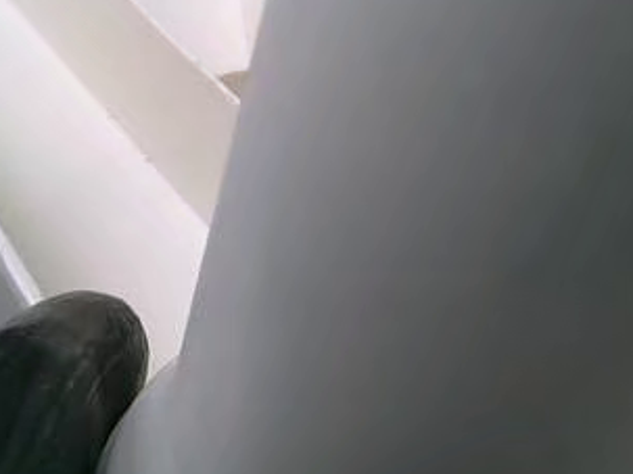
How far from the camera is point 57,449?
63 millimetres

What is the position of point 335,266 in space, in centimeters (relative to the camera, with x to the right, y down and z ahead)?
(0.1, 0.2, 5.9)

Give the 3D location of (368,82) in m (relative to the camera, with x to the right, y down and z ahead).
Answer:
(0.003, -0.010, 0.055)

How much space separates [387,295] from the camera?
0.057m

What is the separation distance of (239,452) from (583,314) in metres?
0.024

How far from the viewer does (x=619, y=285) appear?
0.053 m

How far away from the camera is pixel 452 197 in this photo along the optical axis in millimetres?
52

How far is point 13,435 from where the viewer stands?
62mm

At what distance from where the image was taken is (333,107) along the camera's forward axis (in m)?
0.057

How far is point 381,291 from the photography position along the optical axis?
57mm

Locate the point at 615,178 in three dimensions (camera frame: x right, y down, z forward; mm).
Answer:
(16, -3, 49)

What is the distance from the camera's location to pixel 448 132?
0.051m

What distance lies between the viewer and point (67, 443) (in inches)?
2.51
